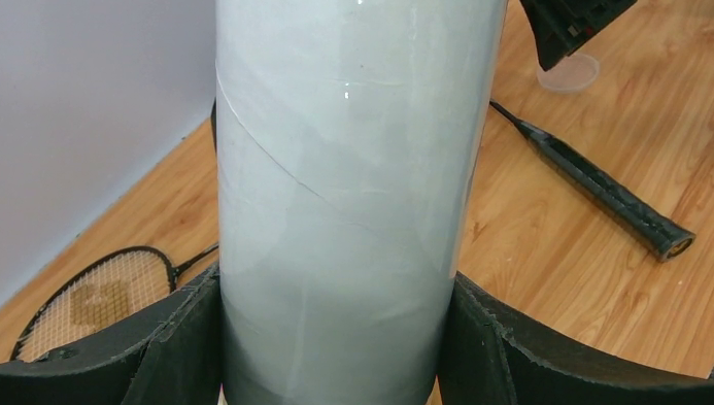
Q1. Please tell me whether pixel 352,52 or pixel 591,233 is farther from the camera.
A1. pixel 591,233

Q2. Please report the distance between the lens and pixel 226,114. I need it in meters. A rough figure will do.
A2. 0.09 metres

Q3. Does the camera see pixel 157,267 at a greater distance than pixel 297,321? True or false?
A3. true

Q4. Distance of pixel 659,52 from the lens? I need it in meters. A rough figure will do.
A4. 0.52 metres

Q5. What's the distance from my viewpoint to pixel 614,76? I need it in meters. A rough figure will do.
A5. 0.52 metres

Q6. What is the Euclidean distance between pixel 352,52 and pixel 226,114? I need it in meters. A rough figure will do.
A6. 0.03 metres

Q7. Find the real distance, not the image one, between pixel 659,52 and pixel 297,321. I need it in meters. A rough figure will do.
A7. 0.58 metres

